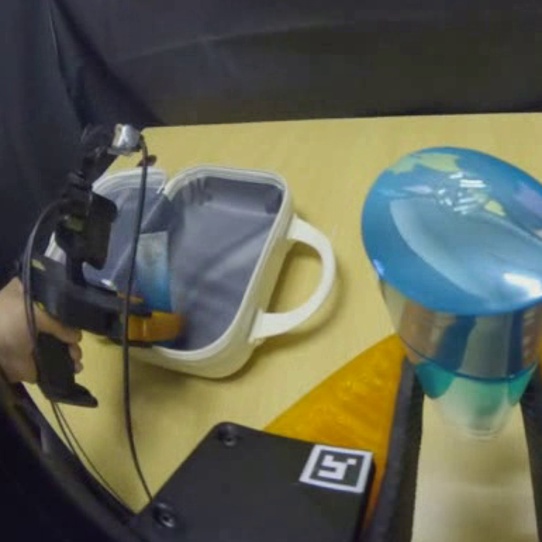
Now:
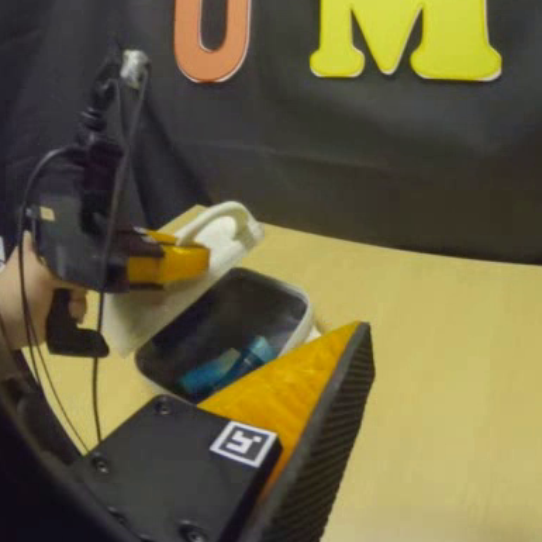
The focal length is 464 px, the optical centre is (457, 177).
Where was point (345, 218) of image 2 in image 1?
[304, 87]
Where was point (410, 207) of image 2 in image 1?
[376, 63]
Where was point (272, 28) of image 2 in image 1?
out of view
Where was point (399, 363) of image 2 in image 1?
hidden
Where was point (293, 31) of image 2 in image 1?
out of view
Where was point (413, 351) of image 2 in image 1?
hidden
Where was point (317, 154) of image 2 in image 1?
[266, 19]
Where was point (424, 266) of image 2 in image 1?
[399, 126]
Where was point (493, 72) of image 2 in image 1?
out of view
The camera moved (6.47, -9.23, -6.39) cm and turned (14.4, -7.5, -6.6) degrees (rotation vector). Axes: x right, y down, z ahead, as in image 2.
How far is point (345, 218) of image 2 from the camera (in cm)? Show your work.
In image 1: (304, 87)
Lens distortion: too large to triangulate
Depth by eye: about 87.3 cm
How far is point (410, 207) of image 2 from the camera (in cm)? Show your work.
In image 1: (376, 63)
Lens distortion: too large to triangulate
Depth by eye: about 83.1 cm
